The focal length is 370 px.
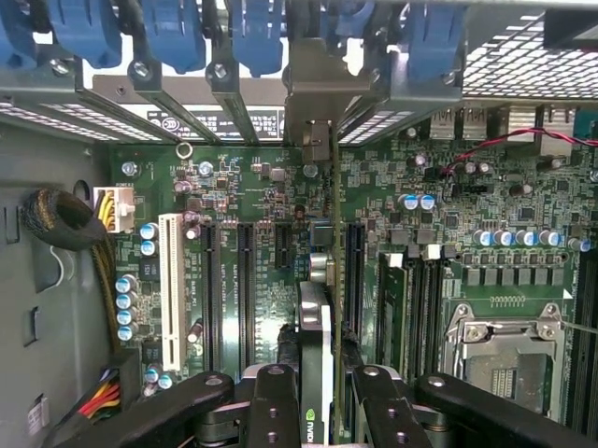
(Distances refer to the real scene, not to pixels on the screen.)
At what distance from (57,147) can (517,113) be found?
219mm

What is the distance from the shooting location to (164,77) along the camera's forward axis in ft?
0.32

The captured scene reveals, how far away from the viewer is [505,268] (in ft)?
0.71

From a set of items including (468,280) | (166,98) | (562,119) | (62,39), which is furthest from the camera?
(468,280)

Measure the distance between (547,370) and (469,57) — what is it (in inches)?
7.95

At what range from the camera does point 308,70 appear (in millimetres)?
98

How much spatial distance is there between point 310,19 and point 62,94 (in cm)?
6.8

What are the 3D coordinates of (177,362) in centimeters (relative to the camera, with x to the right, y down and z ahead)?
(-6.6, 7.3, 20.0)

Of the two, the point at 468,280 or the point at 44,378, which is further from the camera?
the point at 468,280

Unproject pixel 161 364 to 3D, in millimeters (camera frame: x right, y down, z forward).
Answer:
(-79, 79, 211)

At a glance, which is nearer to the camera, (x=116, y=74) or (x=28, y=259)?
(x=116, y=74)

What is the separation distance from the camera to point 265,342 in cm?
21.5

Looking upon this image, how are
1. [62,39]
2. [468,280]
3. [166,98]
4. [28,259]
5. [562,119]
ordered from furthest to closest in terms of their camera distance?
[468,280]
[562,119]
[28,259]
[166,98]
[62,39]

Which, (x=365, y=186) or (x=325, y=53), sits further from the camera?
(x=365, y=186)

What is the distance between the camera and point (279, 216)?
0.21m

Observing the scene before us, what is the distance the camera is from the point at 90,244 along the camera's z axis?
15.6 cm

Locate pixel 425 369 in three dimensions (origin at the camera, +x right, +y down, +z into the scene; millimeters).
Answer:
(76, 85, 220)

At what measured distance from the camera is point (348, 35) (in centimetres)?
9.4

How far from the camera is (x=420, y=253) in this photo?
207 millimetres

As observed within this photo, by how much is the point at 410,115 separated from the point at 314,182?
0.09 metres

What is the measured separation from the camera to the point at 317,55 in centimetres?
9.7

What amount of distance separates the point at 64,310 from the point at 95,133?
0.09m

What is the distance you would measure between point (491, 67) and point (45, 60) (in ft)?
0.46
